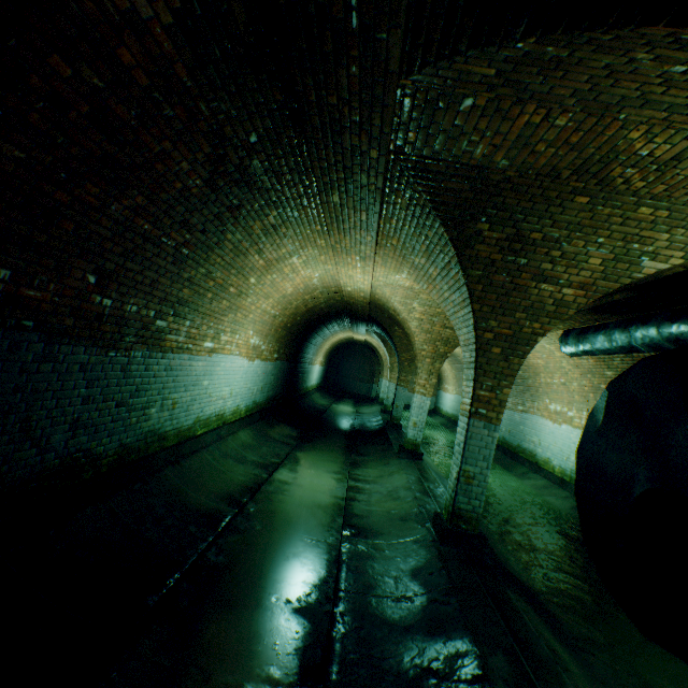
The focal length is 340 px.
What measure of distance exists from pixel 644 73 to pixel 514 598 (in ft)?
16.0

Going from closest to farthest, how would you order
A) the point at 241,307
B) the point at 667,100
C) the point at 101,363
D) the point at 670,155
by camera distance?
1. the point at 667,100
2. the point at 670,155
3. the point at 101,363
4. the point at 241,307

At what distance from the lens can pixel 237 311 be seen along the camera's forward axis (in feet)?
23.2

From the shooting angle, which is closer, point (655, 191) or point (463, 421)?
point (655, 191)

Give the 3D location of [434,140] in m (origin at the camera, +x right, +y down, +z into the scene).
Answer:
(0.84, -1.88, 3.17)

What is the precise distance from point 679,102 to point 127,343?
5.46m

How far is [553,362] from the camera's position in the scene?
440 inches

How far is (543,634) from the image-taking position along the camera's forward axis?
11.1ft

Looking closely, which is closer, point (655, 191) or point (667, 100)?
point (667, 100)

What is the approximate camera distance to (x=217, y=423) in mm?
7707

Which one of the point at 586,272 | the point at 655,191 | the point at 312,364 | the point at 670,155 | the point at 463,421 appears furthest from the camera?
the point at 312,364

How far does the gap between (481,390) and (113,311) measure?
4.84 m

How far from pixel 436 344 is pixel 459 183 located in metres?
6.48

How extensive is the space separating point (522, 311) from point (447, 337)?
4.89 m

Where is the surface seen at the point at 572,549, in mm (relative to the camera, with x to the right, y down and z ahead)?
(4622, 4166, 6961)

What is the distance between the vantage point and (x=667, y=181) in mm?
3051

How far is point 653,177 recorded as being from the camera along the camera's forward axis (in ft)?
10.0

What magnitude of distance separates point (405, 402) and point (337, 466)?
21.4m

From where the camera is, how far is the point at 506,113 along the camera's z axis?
8.86 ft

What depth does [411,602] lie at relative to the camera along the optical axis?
3.81 meters

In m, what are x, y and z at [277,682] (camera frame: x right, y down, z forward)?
(-0.54, 2.78, 2.83)

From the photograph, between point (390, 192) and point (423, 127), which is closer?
point (423, 127)

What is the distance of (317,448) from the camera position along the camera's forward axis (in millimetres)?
10586
